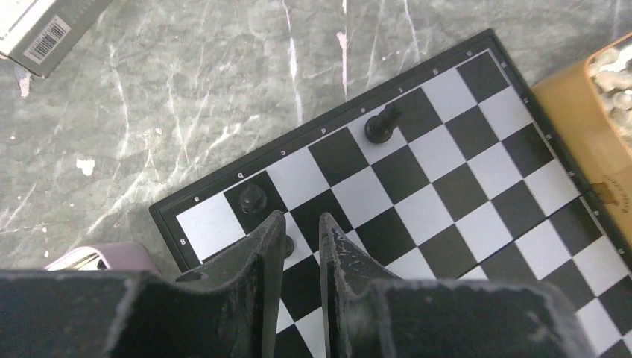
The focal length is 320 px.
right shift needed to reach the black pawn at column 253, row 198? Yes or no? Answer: no
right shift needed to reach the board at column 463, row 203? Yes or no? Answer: yes
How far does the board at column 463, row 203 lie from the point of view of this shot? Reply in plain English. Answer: Measured from the camera, the board at column 463, row 203 is 224 mm away.
